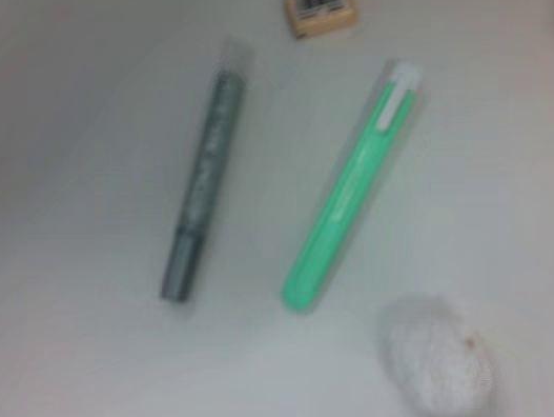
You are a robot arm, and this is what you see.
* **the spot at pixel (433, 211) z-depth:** 0.30 meters
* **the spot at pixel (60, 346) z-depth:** 0.30 meters
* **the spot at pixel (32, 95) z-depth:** 0.33 meters
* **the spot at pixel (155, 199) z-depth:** 0.31 meters
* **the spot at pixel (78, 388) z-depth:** 0.30 meters
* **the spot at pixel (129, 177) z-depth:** 0.32 meters
